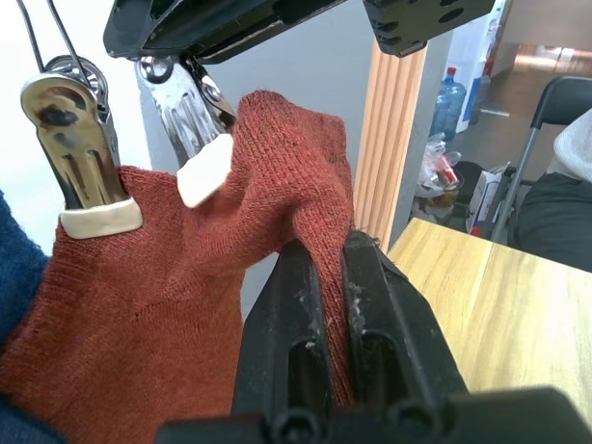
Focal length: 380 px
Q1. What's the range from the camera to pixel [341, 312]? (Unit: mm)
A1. 73 mm from the camera.

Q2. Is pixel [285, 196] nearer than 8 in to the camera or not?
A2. Yes

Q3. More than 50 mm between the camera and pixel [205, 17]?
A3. Yes

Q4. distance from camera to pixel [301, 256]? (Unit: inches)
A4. 3.2 in, roughly.

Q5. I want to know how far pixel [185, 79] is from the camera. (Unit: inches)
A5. 4.3 in or so.

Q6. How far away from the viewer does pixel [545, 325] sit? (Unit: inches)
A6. 12.7 in from the camera.

